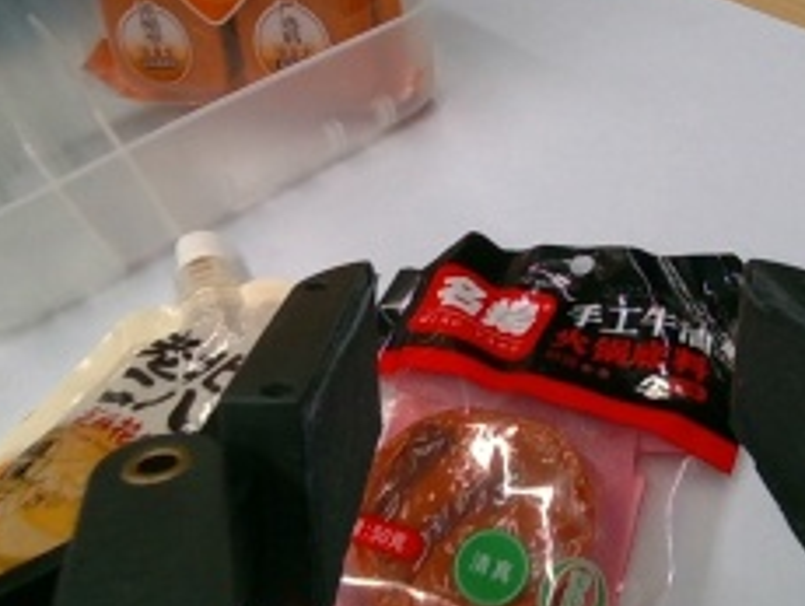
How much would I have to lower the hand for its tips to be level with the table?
I'd estimate 4.0 inches.
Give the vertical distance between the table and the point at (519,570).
It's 0.8 inches up.
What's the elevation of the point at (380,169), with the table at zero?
Its height is 0.0 inches.
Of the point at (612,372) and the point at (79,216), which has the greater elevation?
It's the point at (79,216).
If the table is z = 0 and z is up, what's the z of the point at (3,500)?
It's 0.7 inches up.
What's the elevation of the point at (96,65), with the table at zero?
It's 1.4 inches up.
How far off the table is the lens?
It's 7.3 inches up.
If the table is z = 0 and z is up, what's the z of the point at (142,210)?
Its height is 1.0 inches.
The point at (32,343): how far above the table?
It's 0.0 inches up.
